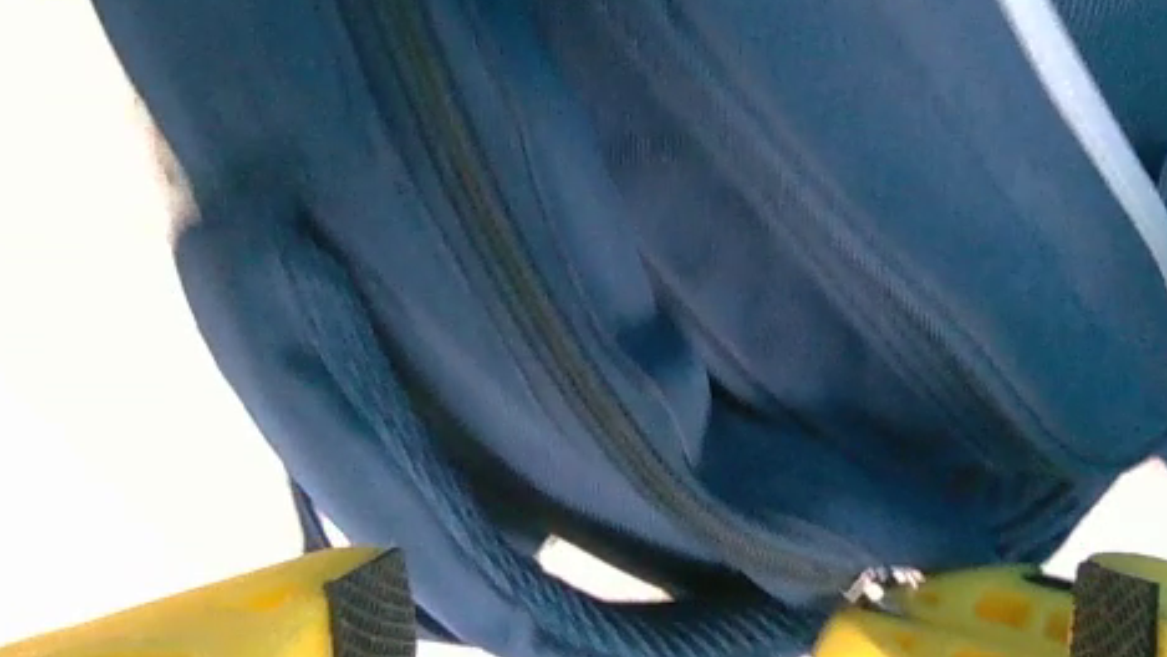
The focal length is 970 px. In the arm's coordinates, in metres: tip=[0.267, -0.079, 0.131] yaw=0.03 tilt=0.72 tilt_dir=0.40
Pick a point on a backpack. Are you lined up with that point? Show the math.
Backpack: pixel (762, 105)
Going straight down, the gripper lands at: (452, 394)
Gap right in the picture ≈ 0.048 m
Gap up in the picture ≈ 0.041 m
Picture right, in the arm's axes = (cos(yaw), sin(yaw)) = (cos(0.03), sin(0.03)) = (1.000, 0.030)
Picture up, in the arm's axes = (-sin(yaw), cos(yaw)) = (-0.030, 1.000)
Move = gap right * picture right + gap up * picture up = 0.048 * (1.000, 0.030) + 0.041 * (-0.030, 1.000) = (0.047, 0.042) m
Target = tip + move = (0.267, -0.079) + (0.047, 0.042) = (0.314, -0.037) m
Distance to move = sqrt(0.047^2 + 0.042^2) = 0.063 m
Lined up (within 0.02 m)? 0.063 >= 0.02, so no
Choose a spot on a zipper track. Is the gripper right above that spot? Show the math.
Zipper track: pixel (414, 58)
Going straight down, the gripper lands at: (452, 394)
Gap right in the picture ≈ -0.005 m
Gap up in the picture ≈ 0.050 m
Picture right, in the arm's axes = (cos(yaw), sin(yaw)) = (cos(0.03), sin(0.03)) = (1.000, 0.030)
Picture up, in the arm's axes = (-sin(yaw), cos(yaw)) = (-0.030, 1.000)
Move = gap right * picture right + gap up * picture up = -0.005 * (1.000, 0.030) + 0.050 * (-0.030, 1.000) = (-0.007, 0.050) m
Target = tip + move = (0.267, -0.079) + (-0.007, 0.050) = (0.260, -0.029) m
Distance to move = sqrt((-0.007)^2 + 0.050^2) = 0.050 m
Lined up (within 0.02 m)? 0.050 >= 0.02, so no
